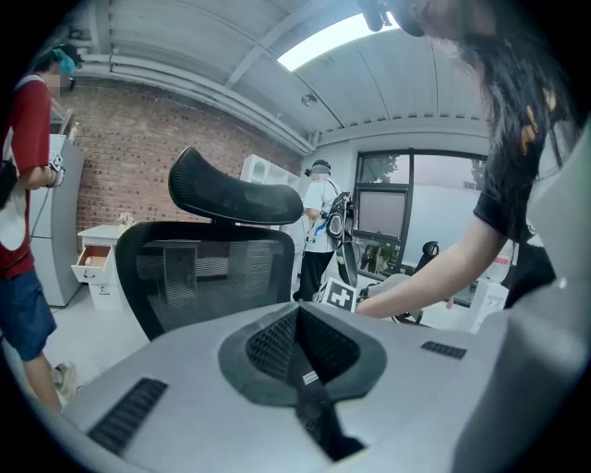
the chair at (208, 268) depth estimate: 12 in
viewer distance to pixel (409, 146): 62 in
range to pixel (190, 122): 48 in
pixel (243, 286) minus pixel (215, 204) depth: 6 in
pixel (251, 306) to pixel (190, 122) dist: 86 in
